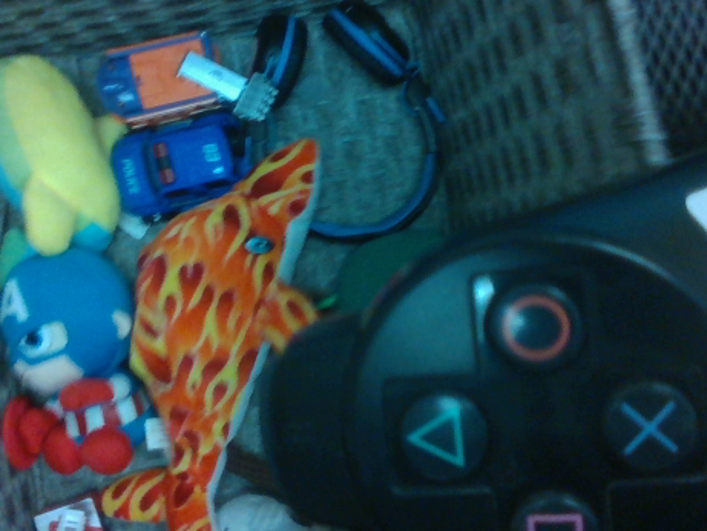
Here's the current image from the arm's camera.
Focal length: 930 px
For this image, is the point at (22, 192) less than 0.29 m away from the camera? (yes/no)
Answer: No.
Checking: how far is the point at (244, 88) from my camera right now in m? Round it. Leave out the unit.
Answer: 0.65
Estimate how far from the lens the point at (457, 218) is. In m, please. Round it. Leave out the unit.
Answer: 0.66
